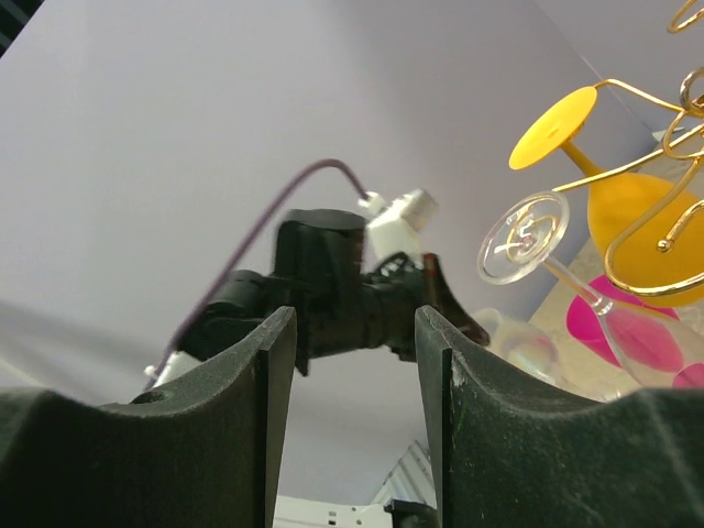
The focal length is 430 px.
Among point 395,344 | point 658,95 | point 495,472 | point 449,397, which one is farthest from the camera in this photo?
point 658,95

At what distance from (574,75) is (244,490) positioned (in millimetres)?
893

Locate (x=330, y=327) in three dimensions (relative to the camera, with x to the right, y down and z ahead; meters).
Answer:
(-0.023, 0.045, 0.342)

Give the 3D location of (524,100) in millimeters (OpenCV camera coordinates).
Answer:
(292, -299, 759)

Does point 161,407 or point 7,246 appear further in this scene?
point 7,246

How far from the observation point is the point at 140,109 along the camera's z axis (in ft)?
2.177

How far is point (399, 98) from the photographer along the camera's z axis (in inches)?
28.37

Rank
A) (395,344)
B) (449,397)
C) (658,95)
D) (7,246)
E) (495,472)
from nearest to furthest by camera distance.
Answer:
(495,472) < (449,397) < (395,344) < (7,246) < (658,95)

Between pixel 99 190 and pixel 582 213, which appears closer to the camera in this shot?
pixel 99 190

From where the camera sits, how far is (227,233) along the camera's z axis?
71.3cm

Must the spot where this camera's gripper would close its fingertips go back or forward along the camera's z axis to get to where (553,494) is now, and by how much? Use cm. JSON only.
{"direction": "back", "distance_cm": 9.7}

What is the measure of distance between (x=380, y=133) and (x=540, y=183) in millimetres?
310

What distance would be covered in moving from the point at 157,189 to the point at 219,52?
236 mm

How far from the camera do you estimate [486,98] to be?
746 mm

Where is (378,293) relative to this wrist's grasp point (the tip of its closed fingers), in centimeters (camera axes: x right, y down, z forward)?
(1.8, 0.4, 22.4)

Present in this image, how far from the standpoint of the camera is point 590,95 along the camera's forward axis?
0.293m

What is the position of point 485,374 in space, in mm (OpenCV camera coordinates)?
(26, 21, 88)

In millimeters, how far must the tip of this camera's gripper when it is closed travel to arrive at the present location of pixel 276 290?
198

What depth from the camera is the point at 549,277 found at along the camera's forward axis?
810 mm

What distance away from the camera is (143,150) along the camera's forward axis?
67.4cm

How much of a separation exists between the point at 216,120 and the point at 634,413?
736 millimetres

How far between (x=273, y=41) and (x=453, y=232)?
17.03 inches

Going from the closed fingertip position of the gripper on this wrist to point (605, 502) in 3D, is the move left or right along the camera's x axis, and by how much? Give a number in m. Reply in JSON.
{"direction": "right", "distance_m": 0.025}

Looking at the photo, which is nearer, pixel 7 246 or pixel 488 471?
pixel 488 471

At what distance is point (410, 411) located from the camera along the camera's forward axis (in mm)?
788

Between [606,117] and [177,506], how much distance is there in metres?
0.939

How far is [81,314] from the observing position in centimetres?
70.4
